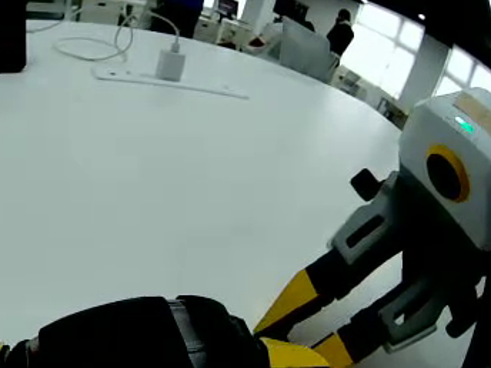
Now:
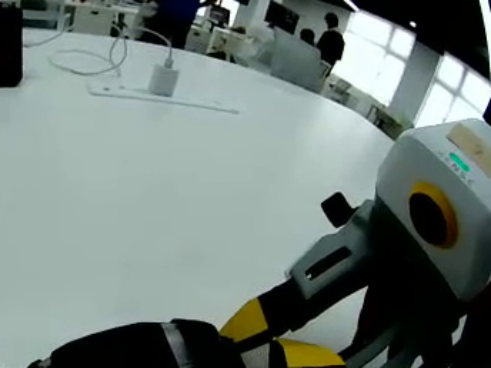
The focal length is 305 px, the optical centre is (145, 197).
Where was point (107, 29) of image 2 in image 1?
[115, 20]
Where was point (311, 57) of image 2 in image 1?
[321, 48]
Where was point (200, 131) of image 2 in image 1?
[210, 116]
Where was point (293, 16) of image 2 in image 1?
[301, 7]
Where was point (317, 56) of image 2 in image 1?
[326, 47]
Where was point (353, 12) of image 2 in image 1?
[361, 4]
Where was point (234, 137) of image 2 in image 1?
[245, 122]
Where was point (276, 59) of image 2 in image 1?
[285, 50]
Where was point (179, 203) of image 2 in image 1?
[188, 186]
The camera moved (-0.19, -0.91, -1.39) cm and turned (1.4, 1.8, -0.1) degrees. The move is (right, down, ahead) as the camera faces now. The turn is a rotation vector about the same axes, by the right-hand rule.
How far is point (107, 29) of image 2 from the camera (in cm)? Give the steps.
In image 1: (115, 20)
Lens distortion: too large to triangulate
Depth by eye ~ 279.7 cm
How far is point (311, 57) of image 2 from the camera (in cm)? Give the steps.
In image 1: (321, 48)
Lens distortion: too large to triangulate
Depth by eye ~ 145.6 cm
